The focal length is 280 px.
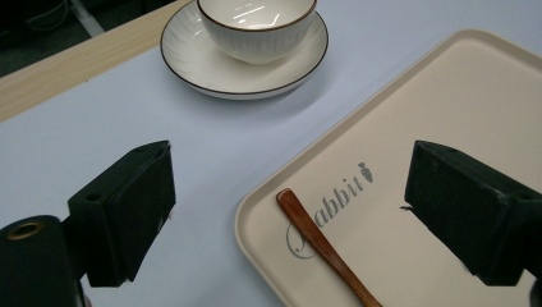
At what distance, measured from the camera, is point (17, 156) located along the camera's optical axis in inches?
10.07

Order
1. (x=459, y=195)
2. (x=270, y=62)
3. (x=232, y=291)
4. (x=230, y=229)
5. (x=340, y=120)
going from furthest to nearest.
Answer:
(x=270, y=62)
(x=340, y=120)
(x=230, y=229)
(x=232, y=291)
(x=459, y=195)

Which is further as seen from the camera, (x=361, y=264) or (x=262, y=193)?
(x=262, y=193)

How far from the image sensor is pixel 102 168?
25.0 cm

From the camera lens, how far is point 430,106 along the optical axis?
286 mm

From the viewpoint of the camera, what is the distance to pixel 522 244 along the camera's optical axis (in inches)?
2.54

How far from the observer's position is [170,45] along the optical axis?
0.301m

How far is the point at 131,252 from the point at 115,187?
0.68 inches

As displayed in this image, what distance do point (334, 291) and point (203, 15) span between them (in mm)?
251

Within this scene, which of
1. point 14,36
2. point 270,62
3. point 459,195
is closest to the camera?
point 459,195

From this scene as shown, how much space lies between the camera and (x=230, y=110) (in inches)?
11.27

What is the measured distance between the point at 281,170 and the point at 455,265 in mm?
150

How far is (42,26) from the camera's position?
4.598ft

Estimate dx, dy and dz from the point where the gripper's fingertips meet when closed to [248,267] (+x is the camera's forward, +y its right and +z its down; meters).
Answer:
(0.097, -0.027, 0.084)

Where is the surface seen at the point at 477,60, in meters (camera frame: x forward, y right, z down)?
(0.322, 0.242, -0.109)

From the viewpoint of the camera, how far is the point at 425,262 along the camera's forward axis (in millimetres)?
208

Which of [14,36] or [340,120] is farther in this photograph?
[14,36]

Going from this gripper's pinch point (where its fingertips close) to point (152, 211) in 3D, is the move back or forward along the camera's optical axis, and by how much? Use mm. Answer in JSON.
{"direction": "back", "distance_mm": 30}

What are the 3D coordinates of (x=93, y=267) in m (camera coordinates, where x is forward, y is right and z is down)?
(0.066, -0.042, 0.027)

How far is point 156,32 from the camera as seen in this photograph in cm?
38.4

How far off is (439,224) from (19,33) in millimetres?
1927

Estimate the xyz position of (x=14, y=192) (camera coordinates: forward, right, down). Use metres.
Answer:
(0.237, -0.221, 0.033)

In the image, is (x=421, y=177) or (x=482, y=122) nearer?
(x=421, y=177)

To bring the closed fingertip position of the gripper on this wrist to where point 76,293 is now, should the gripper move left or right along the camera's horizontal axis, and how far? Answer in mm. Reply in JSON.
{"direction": "left", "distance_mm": 44}

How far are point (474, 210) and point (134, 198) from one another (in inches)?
3.48

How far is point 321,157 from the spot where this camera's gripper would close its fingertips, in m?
0.147

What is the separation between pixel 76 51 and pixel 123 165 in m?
0.384
